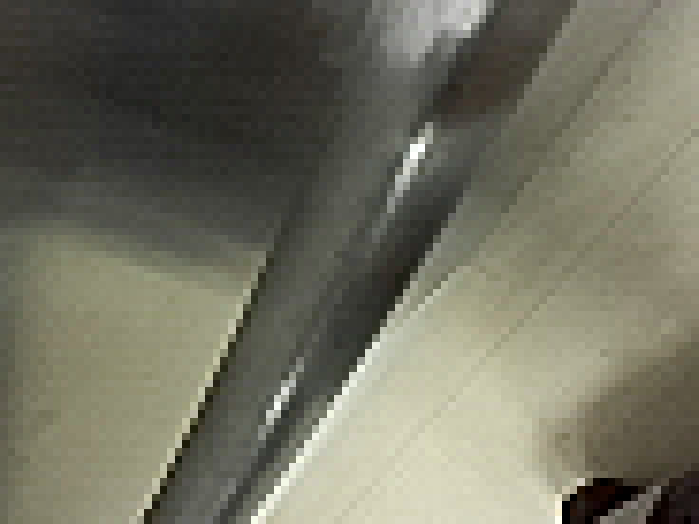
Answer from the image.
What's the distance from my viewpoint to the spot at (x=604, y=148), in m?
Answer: Depth: 0.831m.
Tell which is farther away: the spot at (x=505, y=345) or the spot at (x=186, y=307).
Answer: The spot at (x=505, y=345) is the more distant one.
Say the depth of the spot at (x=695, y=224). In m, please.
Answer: Maybe 0.803m.
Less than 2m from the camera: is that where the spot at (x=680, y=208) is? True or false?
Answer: True.
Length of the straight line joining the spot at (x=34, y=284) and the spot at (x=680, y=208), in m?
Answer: Around 0.786m, point to point.
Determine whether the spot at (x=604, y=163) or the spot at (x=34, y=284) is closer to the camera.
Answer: the spot at (x=34, y=284)
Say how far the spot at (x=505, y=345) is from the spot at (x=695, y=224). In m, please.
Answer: About 0.307m, straight-line.
